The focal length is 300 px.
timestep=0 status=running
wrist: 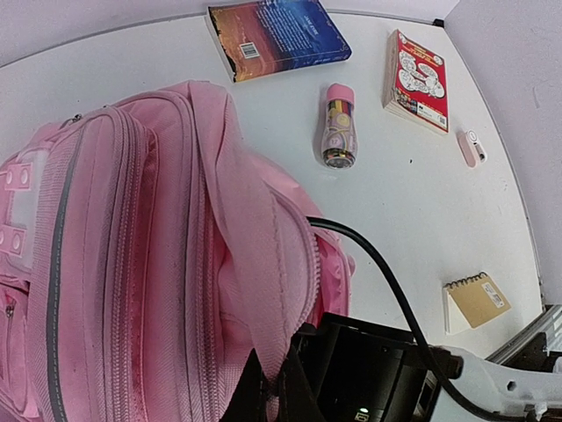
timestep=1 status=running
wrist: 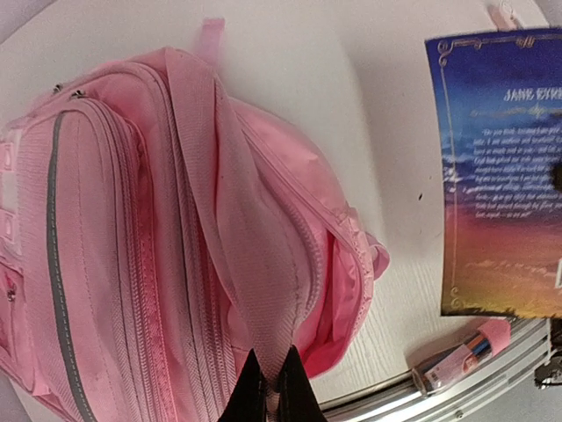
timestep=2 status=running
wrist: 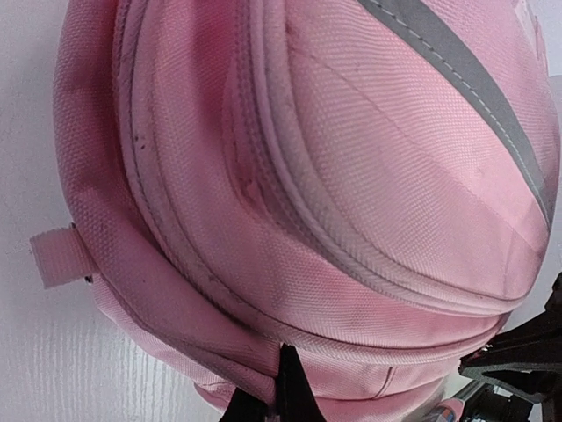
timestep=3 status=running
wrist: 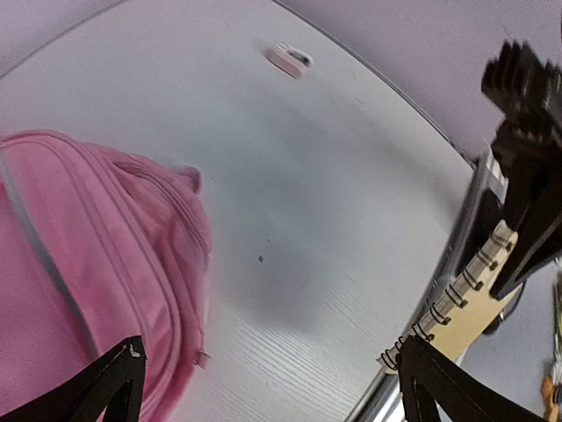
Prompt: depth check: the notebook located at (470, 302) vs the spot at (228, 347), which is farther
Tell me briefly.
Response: Farther: the spot at (228, 347)

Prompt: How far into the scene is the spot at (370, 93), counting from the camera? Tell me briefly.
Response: Approximately 0.472 m.

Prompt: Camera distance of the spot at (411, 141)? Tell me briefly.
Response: 0.456 m or so.

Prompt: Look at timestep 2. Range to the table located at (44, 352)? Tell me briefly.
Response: Estimated at 0.112 m.

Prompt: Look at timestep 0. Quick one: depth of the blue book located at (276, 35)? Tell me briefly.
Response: 0.427 m from the camera.

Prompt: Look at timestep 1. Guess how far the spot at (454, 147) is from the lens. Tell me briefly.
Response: Looks like 0.183 m.

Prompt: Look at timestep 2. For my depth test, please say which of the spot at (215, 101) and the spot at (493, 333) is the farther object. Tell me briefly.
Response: The spot at (493, 333).

